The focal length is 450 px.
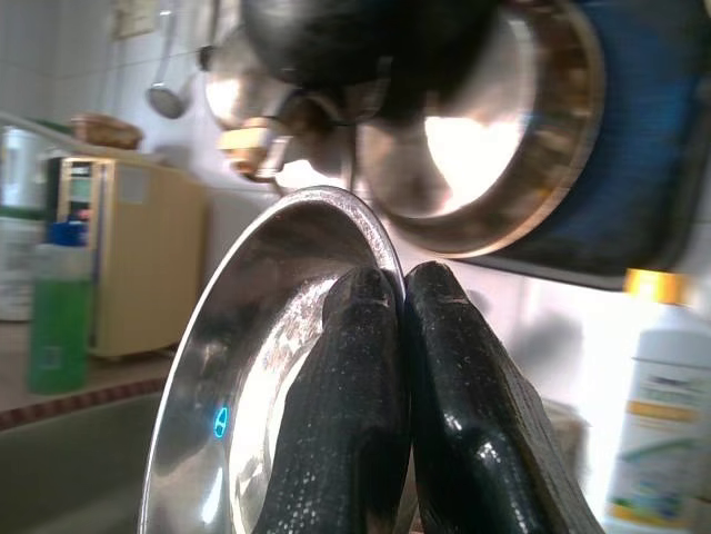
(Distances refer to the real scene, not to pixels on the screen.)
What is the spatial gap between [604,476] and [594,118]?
0.911 feet

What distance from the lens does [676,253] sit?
36.9 centimetres

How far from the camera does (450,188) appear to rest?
1.384ft

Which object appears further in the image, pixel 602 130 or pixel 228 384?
pixel 602 130

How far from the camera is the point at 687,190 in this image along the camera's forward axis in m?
0.354

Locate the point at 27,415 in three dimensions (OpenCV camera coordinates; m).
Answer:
(-0.344, 0.161, 0.470)

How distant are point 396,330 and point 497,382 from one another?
0.019 meters

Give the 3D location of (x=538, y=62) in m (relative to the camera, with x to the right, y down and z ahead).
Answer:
(0.151, -0.164, 0.367)

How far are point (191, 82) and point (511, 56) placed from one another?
565 mm

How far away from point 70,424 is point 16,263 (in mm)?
409

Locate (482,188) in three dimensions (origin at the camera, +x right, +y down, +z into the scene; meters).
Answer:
(0.113, -0.065, 0.395)

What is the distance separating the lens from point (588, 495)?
342 millimetres

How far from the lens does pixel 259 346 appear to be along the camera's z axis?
0.638 feet

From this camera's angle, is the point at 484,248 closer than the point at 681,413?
No

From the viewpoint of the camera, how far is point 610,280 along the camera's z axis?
398 mm

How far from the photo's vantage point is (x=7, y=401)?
48.3 cm

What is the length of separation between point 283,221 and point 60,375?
492 mm

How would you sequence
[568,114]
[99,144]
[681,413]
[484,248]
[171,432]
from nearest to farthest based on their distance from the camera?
[171,432], [681,413], [568,114], [484,248], [99,144]

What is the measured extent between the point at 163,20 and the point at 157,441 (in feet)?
2.658

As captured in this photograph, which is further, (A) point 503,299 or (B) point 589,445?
(A) point 503,299

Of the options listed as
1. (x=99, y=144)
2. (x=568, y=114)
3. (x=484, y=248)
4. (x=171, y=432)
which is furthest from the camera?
(x=99, y=144)

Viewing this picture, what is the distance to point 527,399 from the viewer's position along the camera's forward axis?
2.43 inches

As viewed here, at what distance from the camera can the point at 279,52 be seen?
0.421m
